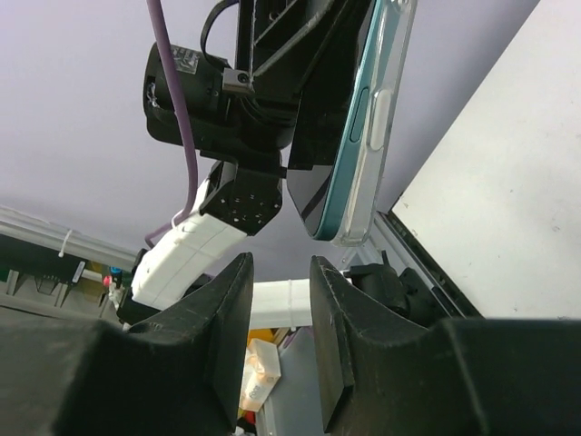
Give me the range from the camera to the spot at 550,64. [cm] 50 cm
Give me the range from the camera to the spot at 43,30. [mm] 510 mm
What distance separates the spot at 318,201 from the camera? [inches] 6 in
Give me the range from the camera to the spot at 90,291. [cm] 269 cm
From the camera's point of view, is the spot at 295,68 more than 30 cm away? No
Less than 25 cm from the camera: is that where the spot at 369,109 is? Yes
